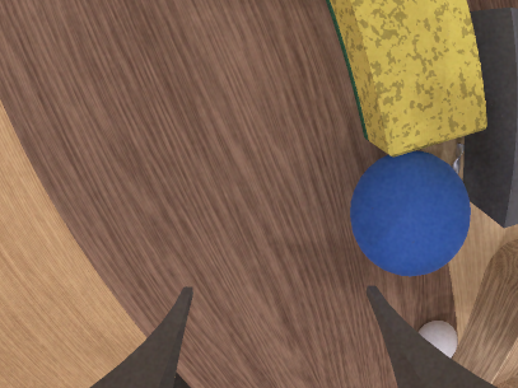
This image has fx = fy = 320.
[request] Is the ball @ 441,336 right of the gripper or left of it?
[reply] Right.
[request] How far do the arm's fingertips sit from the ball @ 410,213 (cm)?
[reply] 6.6cm.
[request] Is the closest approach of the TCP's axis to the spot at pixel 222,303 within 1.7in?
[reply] No.
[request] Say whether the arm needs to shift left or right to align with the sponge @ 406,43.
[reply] Right.
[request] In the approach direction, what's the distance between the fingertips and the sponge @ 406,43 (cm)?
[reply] 2.5cm.
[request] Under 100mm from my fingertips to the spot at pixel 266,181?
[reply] Yes.
